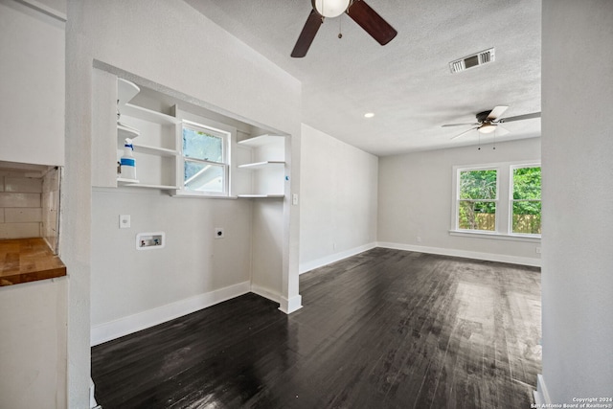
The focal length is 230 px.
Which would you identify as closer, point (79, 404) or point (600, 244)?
point (600, 244)

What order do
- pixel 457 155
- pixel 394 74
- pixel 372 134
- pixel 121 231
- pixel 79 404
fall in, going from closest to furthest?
pixel 79 404 → pixel 121 231 → pixel 394 74 → pixel 372 134 → pixel 457 155

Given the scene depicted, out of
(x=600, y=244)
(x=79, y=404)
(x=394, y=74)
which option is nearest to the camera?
(x=600, y=244)

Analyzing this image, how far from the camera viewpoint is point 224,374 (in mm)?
1645

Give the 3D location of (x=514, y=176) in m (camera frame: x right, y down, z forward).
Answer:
(4.53, -0.60, 4.97)

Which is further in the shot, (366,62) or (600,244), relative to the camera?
(366,62)

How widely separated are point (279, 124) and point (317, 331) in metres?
2.14

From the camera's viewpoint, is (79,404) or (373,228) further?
(373,228)

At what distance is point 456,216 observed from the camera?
562 cm

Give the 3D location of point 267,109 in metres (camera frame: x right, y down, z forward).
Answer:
(-0.39, -0.95, 2.28)

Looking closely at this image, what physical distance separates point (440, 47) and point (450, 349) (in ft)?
8.70

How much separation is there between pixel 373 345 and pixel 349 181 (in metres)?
3.88

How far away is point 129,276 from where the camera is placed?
2119 mm

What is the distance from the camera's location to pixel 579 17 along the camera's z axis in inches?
36.6

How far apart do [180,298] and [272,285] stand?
103 centimetres

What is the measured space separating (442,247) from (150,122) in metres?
6.35

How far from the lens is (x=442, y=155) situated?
575 cm

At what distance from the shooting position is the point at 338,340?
210 centimetres

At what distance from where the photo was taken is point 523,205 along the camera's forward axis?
4883 mm

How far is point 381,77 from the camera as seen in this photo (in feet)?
8.26

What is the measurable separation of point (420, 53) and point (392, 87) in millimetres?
637

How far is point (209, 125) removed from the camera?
9.02ft

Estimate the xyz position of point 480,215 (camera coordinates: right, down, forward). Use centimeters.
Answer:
(410, 25, 538)
